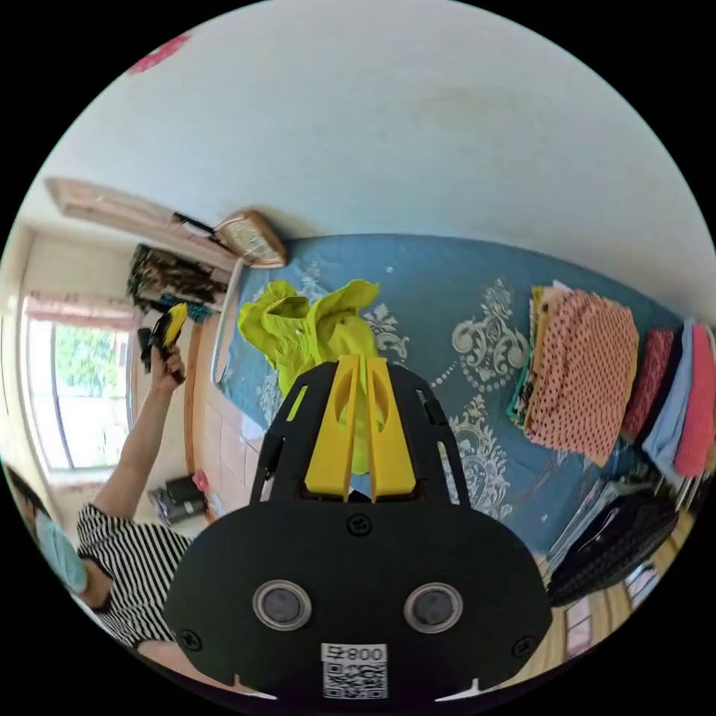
In terms of distance to the camera, which is greater: the spot at [237, 240] or the spot at [226, 260]?
the spot at [226, 260]
Say the depth of the spot at [352, 259].
100.9cm
Compute the depth of the spot at [191, 271] in camera coordinates.
225.9cm
